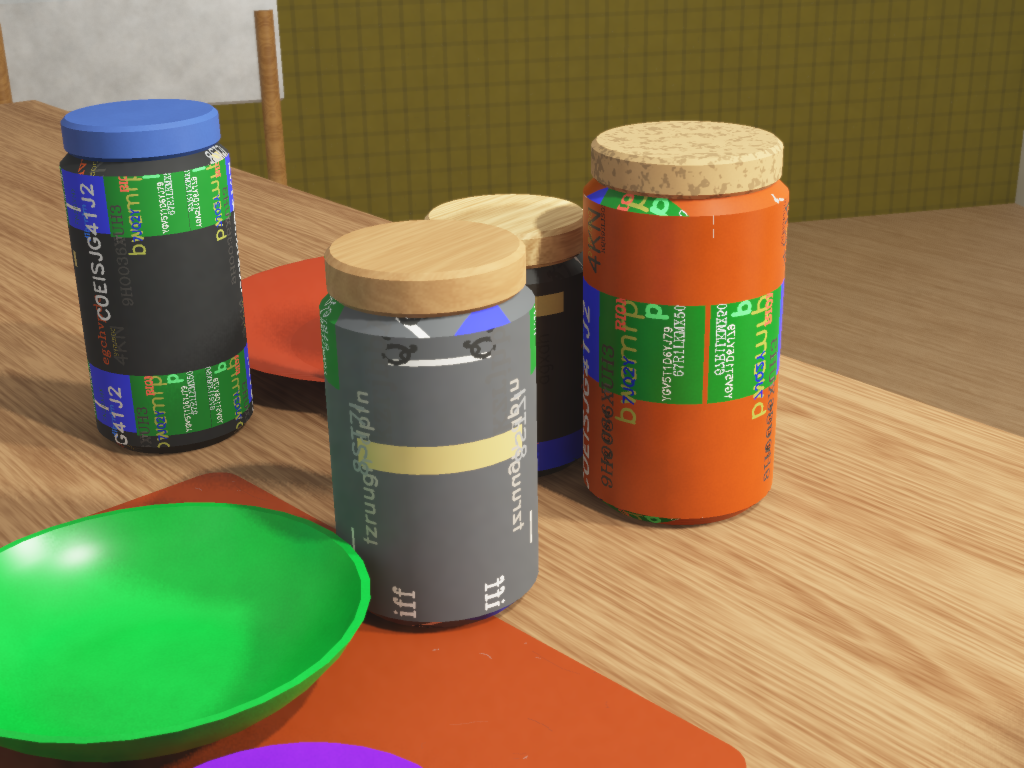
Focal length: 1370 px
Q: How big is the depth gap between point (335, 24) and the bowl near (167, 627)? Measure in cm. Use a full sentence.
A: The difference in camera distance, point (335, 24) minus the bowl near (167, 627), is 295.2 cm.
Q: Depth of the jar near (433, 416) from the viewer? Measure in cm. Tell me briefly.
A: The jar near (433, 416) sits 44.7 cm from the camera.
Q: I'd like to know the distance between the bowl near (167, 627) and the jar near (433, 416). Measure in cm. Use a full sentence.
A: Taking depth into account, the bowl near (167, 627) and the jar near (433, 416) are 12.5 cm apart.
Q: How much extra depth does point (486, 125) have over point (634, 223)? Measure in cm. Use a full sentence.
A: Compared with point (634, 223), point (486, 125) is farther from the lens by 311.0 cm.
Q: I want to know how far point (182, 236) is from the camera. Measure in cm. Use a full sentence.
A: In this image, the depth of point (182, 236) is roughly 58.8 cm.
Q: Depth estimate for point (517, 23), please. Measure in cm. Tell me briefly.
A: The scene depth at point (517, 23) is 353.9 cm.
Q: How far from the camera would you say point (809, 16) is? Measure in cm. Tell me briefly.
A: The z-distance from the camera to point (809, 16) is 372.1 cm.
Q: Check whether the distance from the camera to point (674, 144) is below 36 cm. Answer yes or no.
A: No
